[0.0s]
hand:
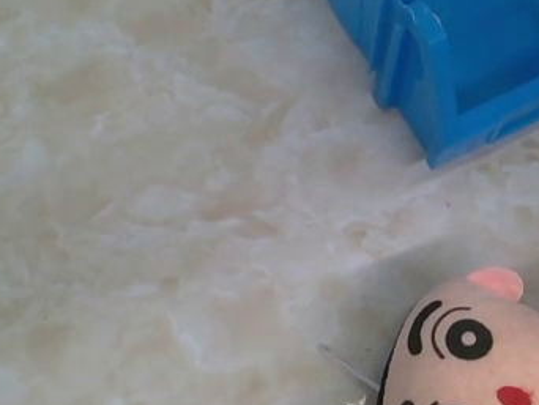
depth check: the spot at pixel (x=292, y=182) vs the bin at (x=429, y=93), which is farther The spot at pixel (x=292, y=182)
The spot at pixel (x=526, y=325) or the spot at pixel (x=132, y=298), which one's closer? The spot at pixel (x=526, y=325)
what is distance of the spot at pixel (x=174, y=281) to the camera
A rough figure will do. 15 inches
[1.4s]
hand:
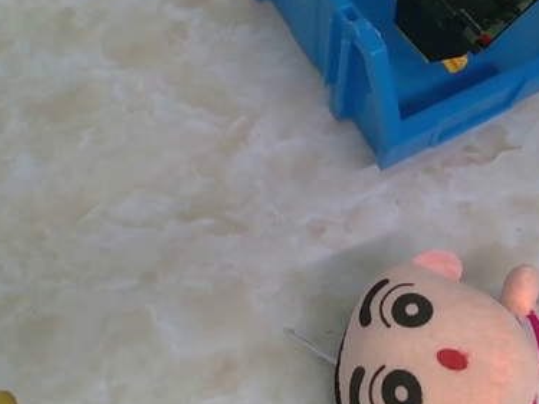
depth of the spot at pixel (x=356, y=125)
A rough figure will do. 17 inches
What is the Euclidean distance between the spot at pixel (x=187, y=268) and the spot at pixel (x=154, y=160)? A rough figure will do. 4 inches
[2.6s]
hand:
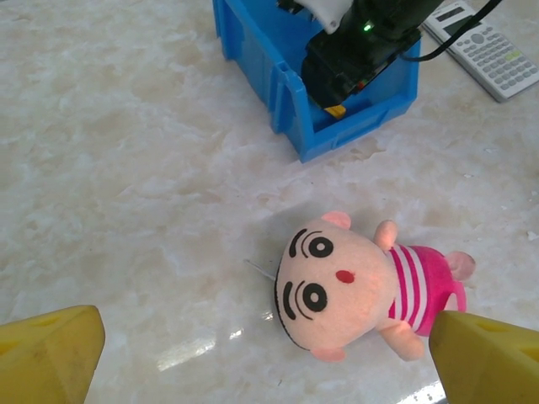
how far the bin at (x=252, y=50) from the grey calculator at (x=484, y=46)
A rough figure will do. 13 inches
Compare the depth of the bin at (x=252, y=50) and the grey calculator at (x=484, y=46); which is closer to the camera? The bin
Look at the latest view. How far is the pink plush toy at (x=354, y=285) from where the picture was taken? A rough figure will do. 11 inches
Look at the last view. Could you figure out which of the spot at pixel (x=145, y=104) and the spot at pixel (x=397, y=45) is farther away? The spot at pixel (x=145, y=104)
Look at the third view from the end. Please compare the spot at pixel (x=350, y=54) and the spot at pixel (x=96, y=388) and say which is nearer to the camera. The spot at pixel (x=96, y=388)
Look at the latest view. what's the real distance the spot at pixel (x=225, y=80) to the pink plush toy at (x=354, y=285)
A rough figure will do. 13 inches
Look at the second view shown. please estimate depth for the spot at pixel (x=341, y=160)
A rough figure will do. 17 inches
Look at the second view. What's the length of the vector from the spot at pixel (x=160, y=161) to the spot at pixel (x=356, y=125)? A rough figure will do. 6 inches
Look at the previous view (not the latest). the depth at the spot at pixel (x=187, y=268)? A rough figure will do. 16 inches
